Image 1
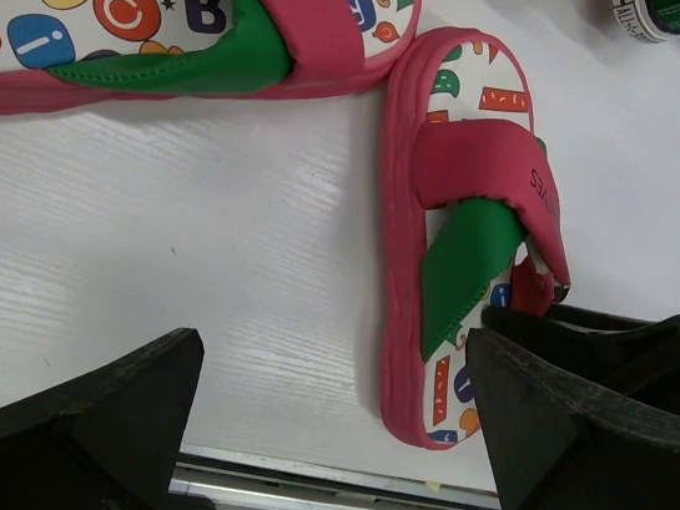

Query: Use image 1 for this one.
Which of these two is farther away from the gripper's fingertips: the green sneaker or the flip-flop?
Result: the green sneaker
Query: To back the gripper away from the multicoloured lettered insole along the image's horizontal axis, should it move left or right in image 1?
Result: right
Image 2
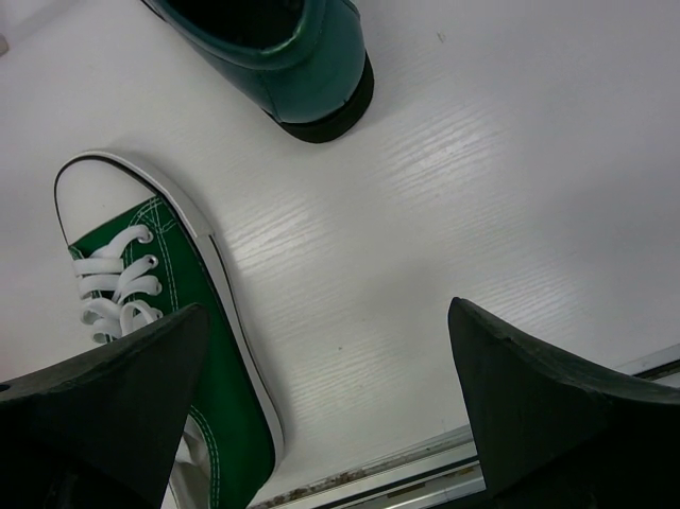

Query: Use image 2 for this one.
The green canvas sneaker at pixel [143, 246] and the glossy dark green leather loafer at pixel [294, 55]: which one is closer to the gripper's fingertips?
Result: the glossy dark green leather loafer
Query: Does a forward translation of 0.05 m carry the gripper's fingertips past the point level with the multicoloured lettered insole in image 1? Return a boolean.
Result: false
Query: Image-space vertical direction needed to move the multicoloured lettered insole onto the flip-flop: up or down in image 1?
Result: down
